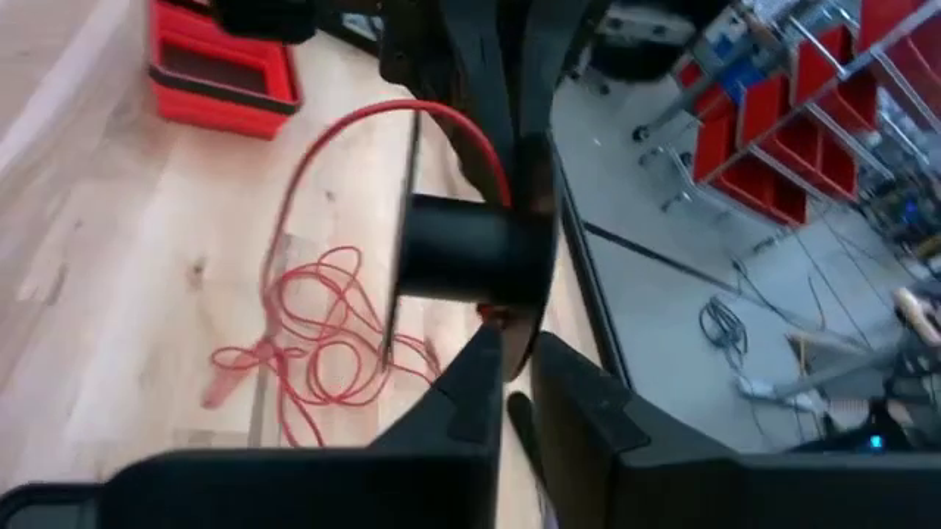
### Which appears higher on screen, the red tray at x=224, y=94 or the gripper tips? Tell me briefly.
In the image, the red tray at x=224, y=94 appears higher than the gripper tips.

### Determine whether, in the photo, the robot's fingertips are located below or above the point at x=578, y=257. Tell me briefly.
The robot's fingertips appear below the point at x=578, y=257 in the photo.

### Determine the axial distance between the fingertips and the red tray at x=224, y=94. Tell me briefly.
Around 303 millimeters forward.

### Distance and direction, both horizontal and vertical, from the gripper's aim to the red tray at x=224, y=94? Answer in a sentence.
That's 208 millimeters left and 52 millimeters up.

